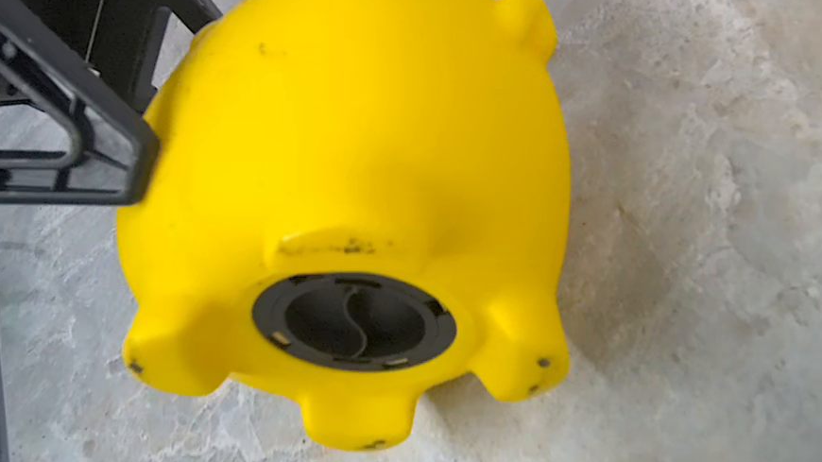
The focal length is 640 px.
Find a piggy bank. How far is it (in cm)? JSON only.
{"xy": [340, 241], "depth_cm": 11.1}
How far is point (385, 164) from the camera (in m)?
0.117
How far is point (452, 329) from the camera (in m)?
0.131
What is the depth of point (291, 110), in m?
0.120
